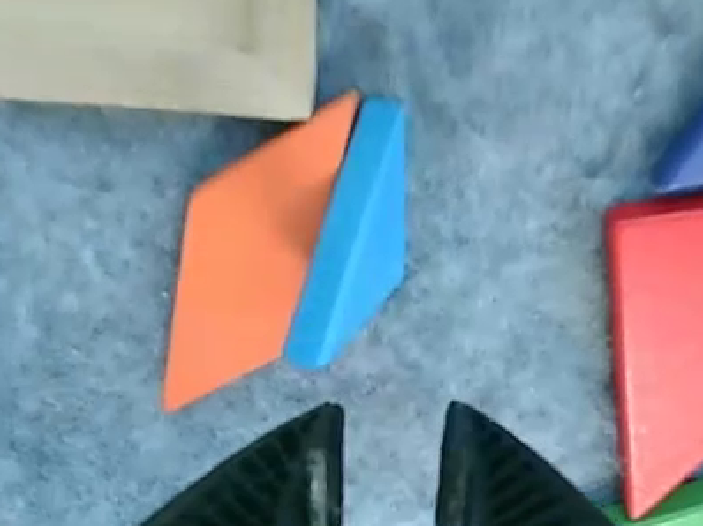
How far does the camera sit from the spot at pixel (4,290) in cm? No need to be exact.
16cm
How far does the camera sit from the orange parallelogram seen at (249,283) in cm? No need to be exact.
15cm
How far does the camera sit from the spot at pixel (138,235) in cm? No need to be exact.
15cm
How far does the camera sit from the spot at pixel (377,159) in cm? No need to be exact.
13cm
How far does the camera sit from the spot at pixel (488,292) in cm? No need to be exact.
15cm
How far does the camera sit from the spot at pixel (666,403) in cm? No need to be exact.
15cm
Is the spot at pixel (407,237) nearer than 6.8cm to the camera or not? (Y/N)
N
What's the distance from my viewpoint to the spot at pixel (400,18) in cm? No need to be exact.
13cm
